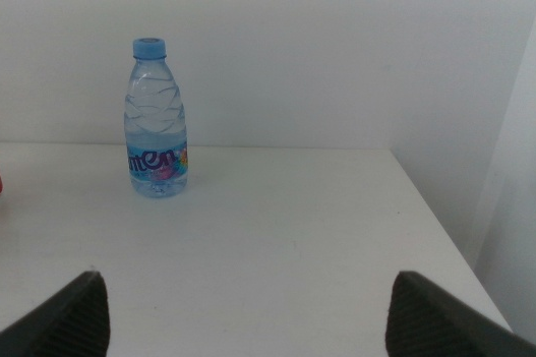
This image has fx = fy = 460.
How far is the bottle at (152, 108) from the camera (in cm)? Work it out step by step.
Real span ≈ 17.0 cm
Edges: (145, 38), (162, 196)
Apparent span = sqrt((162 - 145)^2 + (196 - 38)^2) = 159 px
Distance = focal length * real span / apparent span = 460 * 17.0 / 159 = 49.2 cm
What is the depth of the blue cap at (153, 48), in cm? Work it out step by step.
Real span ≈ 3.2 cm
Edges: (133, 48), (165, 48)
Apparent span = 165 - 133 = 32 px
Distance = focal length * real span / apparent span = 460 * 3.2 / 32 = 46.0 cm
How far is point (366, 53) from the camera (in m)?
0.588
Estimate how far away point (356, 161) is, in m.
0.621
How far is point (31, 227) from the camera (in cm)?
46.4
